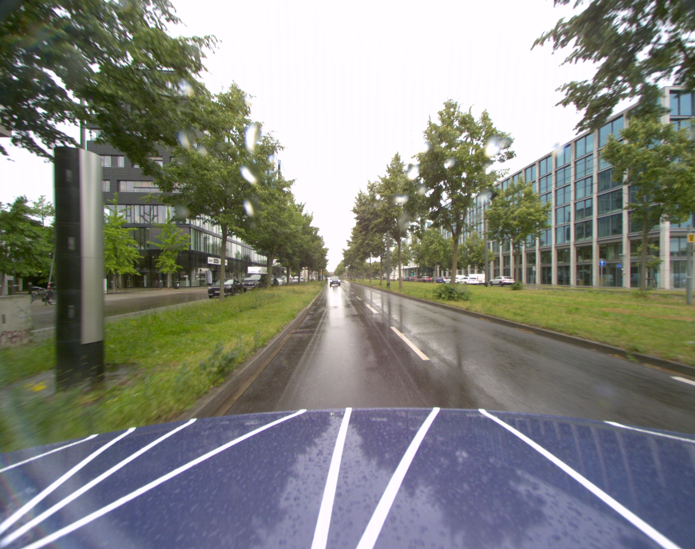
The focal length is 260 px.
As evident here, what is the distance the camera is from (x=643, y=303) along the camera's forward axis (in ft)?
46.8

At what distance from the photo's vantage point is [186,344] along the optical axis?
5764mm

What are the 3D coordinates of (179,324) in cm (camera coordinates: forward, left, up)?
(764, 494, -147)

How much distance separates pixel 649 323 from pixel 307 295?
59.2 feet

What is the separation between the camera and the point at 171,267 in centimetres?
3213

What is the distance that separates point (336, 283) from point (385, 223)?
2560 cm

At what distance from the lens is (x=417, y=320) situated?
10646 millimetres

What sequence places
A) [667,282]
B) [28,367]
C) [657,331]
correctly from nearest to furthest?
[28,367], [657,331], [667,282]

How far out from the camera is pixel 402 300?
18.1 meters

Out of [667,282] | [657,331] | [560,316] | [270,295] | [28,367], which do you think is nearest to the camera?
[28,367]

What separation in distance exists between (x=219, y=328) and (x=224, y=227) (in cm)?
539

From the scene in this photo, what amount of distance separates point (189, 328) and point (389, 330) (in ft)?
19.6

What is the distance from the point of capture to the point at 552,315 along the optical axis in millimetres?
10792

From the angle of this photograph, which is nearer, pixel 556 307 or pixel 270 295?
pixel 556 307

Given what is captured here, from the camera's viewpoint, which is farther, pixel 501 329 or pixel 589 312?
pixel 589 312

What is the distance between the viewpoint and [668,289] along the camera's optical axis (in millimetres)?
31638

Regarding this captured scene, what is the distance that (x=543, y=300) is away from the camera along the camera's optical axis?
1793 centimetres

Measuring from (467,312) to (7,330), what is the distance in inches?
534

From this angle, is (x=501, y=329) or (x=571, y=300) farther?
(x=571, y=300)

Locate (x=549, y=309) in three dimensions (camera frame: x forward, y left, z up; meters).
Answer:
(12.74, -9.97, -1.73)

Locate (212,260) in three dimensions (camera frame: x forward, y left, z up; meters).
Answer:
(38.69, 20.15, 2.03)

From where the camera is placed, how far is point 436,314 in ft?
38.6

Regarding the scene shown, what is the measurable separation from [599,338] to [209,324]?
10431 mm
